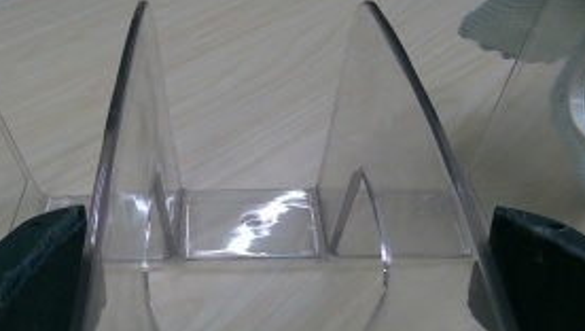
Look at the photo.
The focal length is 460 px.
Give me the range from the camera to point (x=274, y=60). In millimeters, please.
The depth is 367mm.
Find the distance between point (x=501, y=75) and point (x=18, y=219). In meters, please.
I'd say 0.353m.
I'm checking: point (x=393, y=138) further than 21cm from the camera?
no
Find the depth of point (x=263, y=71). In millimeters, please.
Estimated at 356mm.
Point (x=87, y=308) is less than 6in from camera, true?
yes
